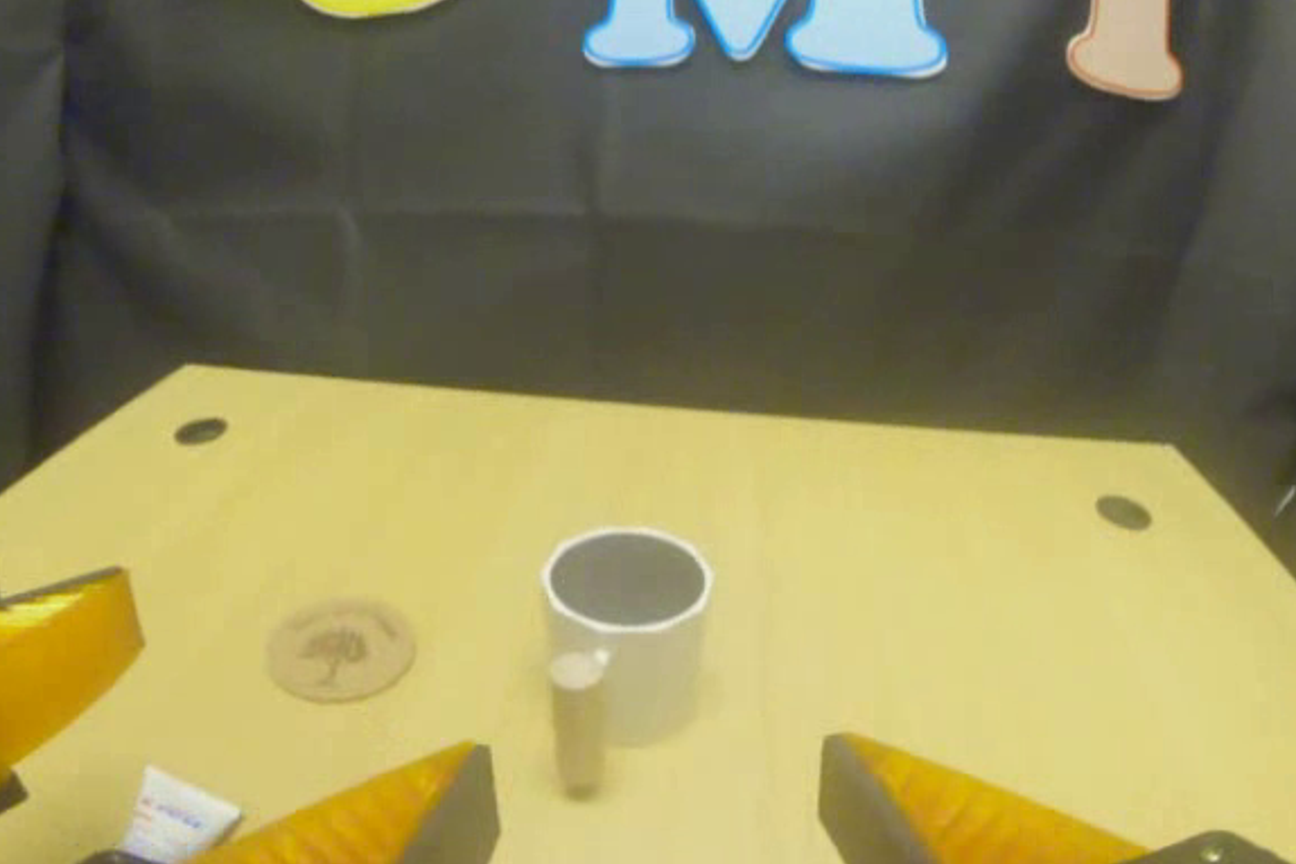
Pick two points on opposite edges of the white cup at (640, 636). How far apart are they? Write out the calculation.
Real span ≈ 6.2 cm
Endpoints: (552, 636), (698, 636)
Apparent span = 698 − 552 = 146 px
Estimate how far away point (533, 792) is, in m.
0.28
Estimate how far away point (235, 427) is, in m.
0.60
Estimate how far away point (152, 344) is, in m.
0.90
